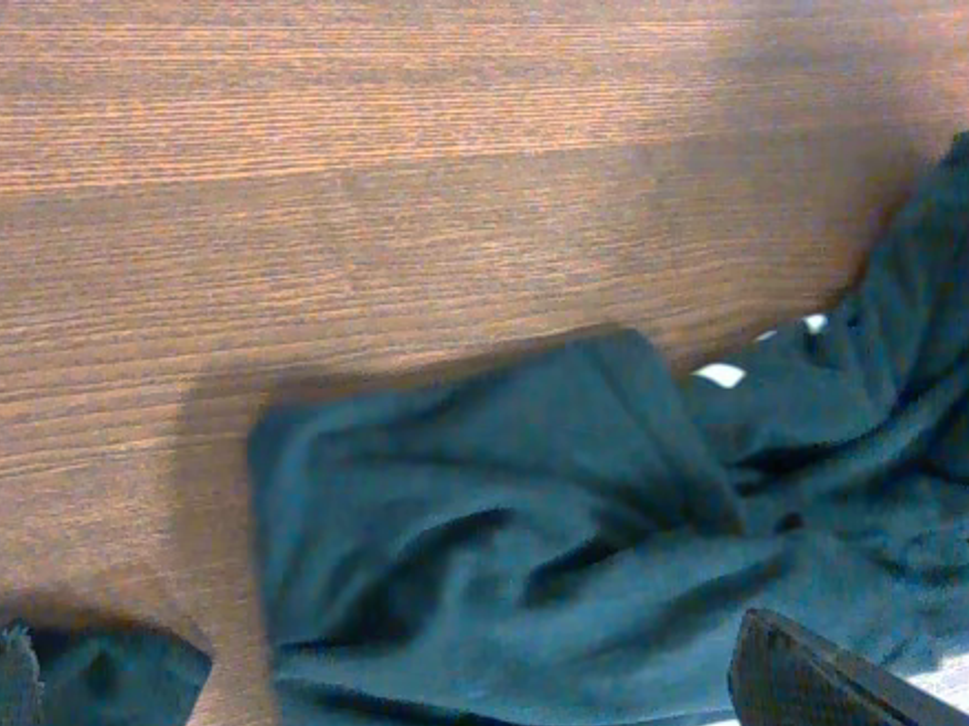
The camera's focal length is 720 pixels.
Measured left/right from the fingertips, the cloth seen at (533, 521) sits 2.3 inches right.
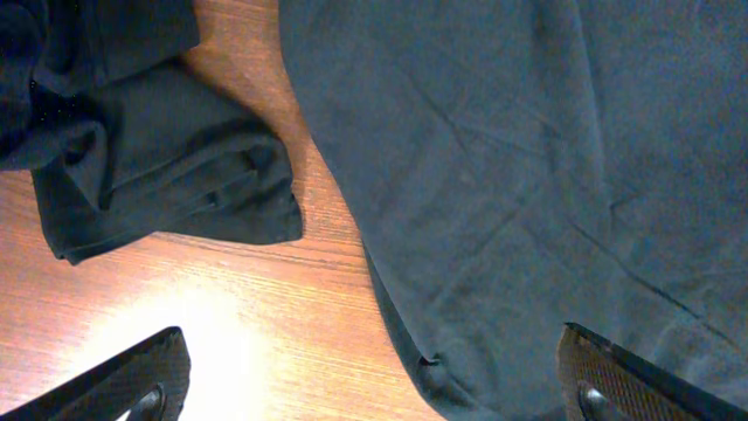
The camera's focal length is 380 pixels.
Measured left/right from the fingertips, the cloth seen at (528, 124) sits 4.0 inches right.
